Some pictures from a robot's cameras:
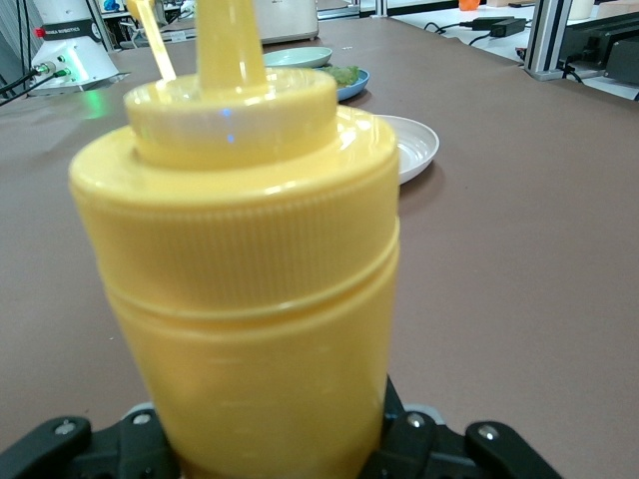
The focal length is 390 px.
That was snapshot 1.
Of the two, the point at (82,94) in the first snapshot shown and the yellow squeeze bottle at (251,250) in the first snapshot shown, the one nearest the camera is the yellow squeeze bottle at (251,250) in the first snapshot shown.
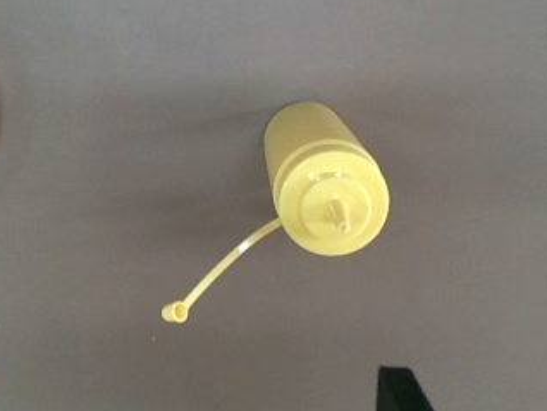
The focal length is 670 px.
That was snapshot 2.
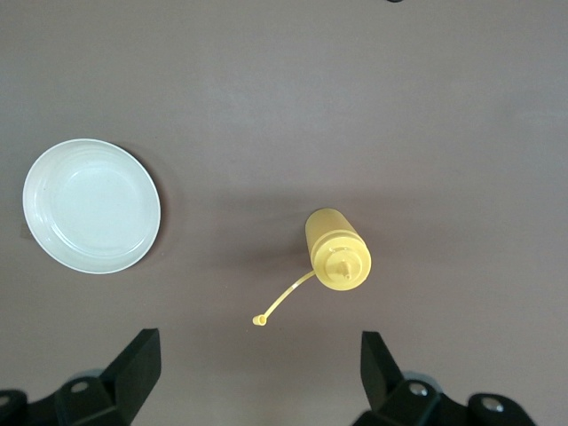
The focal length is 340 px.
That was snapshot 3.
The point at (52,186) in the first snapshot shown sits 49.4 centimeters from the camera.
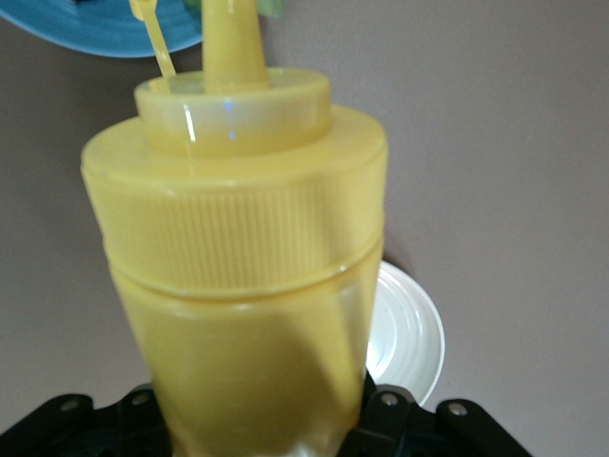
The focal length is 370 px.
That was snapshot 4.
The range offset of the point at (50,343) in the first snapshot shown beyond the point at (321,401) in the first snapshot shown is 19.0 centimeters.
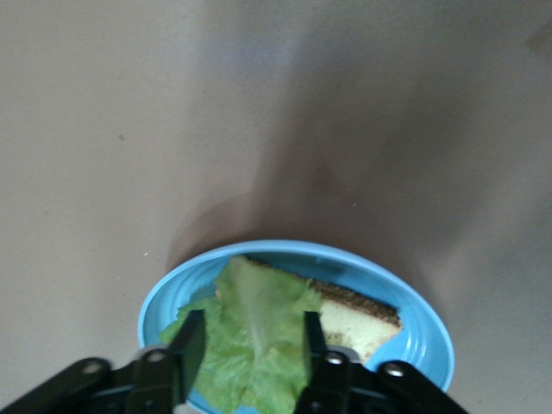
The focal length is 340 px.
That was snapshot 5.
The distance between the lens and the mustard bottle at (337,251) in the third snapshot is 35.5 centimeters.
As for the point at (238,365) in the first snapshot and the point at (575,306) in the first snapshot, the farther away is the point at (575,306) in the first snapshot.
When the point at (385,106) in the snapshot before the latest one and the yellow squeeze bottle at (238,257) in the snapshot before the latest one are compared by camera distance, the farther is the point at (385,106) in the snapshot before the latest one.
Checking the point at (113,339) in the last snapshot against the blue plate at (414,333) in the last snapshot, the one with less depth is the blue plate at (414,333) in the last snapshot.
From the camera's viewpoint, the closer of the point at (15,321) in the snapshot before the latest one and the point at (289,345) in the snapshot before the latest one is the point at (289,345) in the snapshot before the latest one.
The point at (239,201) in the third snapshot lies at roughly 51.7 centimeters from the camera.
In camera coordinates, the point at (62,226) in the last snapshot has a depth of 21.5 centimeters.
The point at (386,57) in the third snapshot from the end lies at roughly 47.7 centimeters from the camera.
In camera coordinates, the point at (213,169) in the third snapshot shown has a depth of 50.8 centimeters.
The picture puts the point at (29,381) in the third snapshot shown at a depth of 57.6 centimeters.
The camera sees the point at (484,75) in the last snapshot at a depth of 13.6 centimeters.
